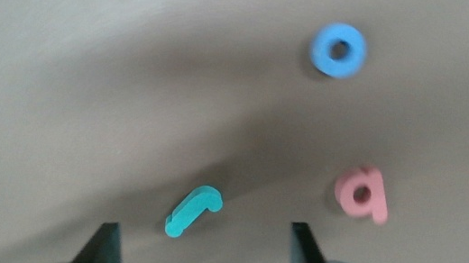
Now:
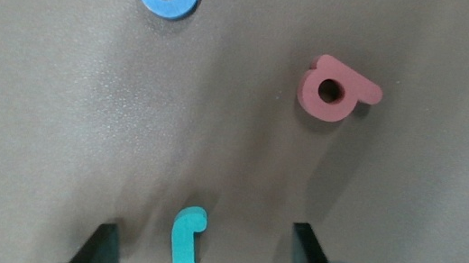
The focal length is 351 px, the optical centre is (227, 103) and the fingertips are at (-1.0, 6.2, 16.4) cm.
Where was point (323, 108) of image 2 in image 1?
[349, 203]
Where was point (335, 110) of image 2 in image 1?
[355, 209]
